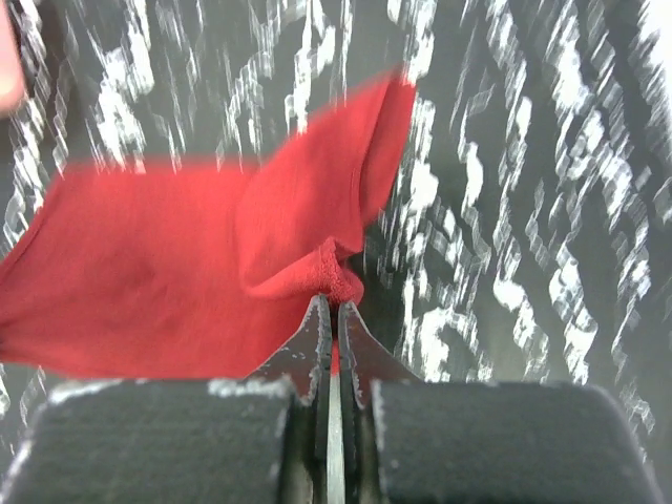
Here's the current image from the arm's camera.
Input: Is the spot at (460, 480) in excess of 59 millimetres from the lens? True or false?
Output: False.
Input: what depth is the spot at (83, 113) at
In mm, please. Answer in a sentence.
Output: The depth of the spot at (83, 113) is 472 millimetres.
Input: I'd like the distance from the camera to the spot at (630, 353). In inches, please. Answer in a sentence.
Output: The spot at (630, 353) sits 15.5 inches from the camera.
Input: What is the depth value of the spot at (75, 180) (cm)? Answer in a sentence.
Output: In camera coordinates, the spot at (75, 180) has a depth of 43.7 centimetres.
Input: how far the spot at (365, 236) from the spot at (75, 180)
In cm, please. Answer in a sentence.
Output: The Euclidean distance from the spot at (365, 236) to the spot at (75, 180) measures 31.8 centimetres.
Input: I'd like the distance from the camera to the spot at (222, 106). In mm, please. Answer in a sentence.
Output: The z-distance from the camera to the spot at (222, 106) is 460 millimetres.
